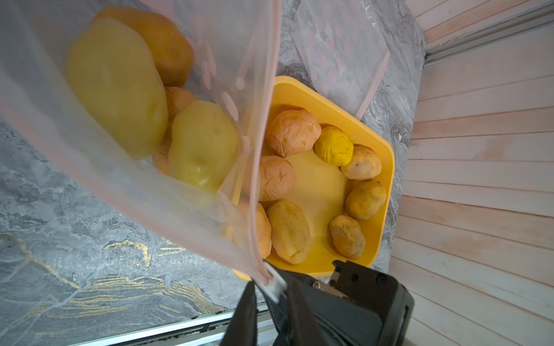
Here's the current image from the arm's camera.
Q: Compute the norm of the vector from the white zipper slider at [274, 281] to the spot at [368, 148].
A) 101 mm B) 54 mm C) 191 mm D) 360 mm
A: D)
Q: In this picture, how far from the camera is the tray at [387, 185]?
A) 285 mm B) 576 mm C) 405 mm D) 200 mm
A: C)
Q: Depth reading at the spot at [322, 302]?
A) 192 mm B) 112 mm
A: B)
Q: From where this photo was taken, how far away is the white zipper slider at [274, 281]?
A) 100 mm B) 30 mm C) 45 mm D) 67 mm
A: A)
